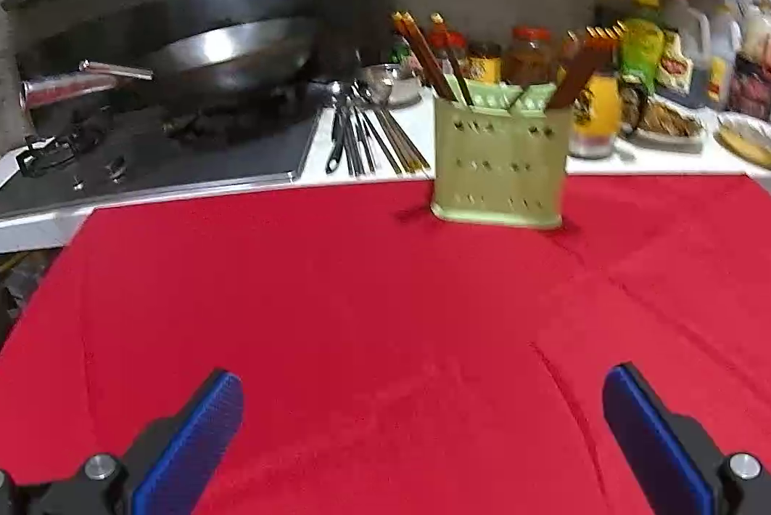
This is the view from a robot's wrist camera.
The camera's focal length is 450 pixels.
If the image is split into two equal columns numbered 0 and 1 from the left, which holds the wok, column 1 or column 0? column 0
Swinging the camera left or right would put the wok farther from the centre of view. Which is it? right
